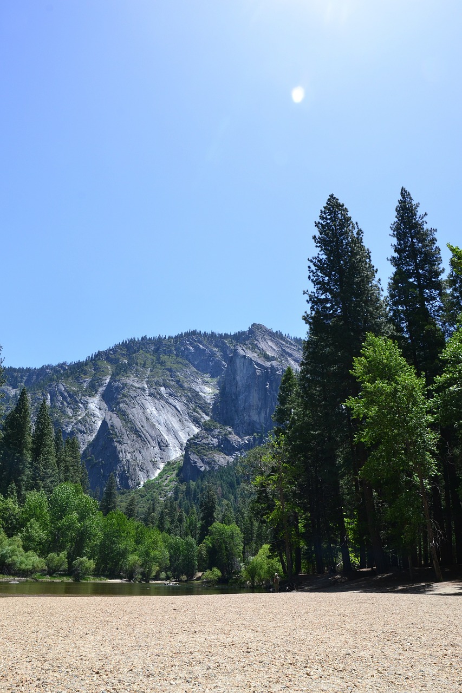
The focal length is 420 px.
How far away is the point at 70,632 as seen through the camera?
9.16 m

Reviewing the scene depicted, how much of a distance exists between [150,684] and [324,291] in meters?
26.0

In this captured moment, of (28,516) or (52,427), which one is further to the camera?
(52,427)

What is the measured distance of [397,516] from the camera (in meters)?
19.2

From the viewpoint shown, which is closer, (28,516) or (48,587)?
(48,587)

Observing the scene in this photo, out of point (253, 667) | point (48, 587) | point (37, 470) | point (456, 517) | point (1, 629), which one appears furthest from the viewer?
point (37, 470)

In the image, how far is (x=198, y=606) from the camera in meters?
15.2

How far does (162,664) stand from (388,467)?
50.4 ft

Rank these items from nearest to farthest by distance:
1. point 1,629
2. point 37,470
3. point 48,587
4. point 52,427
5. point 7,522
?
point 1,629 < point 48,587 < point 7,522 < point 37,470 < point 52,427

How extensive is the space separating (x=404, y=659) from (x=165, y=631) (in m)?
5.16

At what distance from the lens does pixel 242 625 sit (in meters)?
9.86

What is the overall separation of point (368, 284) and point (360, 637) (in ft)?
75.1

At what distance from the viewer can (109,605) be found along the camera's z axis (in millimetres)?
16141

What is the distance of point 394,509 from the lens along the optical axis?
18922mm

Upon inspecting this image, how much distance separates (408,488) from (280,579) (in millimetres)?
21854

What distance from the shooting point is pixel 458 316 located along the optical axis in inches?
761

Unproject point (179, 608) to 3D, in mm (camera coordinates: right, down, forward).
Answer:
(-1814, 9136, 14539)

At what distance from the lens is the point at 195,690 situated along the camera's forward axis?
532 cm

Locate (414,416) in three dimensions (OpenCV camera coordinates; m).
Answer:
(8.47, 3.23, 19.22)

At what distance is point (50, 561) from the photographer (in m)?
47.6

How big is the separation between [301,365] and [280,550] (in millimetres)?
17783

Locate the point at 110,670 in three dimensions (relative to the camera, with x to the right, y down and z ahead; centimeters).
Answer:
(-178, 481, 618)

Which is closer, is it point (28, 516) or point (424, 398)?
point (424, 398)
